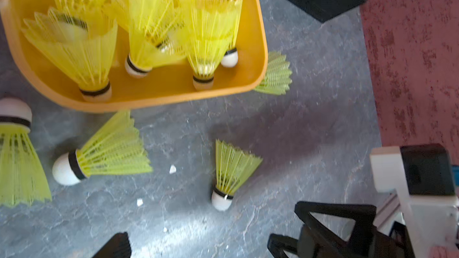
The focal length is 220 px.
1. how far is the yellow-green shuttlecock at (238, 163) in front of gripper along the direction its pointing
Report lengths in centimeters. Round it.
15
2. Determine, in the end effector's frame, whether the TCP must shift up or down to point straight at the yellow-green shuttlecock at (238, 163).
down
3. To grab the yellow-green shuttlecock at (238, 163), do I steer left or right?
right
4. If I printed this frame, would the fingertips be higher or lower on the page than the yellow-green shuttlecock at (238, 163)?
lower
